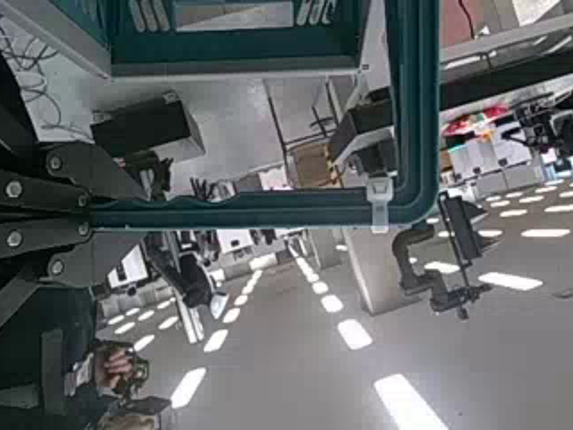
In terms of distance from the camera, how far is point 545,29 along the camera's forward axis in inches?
56.00

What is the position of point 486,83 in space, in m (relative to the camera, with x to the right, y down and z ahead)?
(0.722, -0.477, 1.366)

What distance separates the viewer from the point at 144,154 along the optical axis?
253.0 cm

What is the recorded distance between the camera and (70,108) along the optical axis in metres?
2.318

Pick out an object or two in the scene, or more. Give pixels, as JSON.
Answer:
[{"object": "crate", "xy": [230, 36]}, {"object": "handle", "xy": [412, 108]}]

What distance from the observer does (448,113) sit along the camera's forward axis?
1.449 m

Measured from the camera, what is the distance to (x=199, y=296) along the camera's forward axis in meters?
2.443

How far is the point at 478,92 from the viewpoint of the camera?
136.6cm

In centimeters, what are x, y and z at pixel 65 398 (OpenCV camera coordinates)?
(-54.3, 45.4, 97.4)

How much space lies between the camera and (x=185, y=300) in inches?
94.26

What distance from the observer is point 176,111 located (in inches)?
97.43
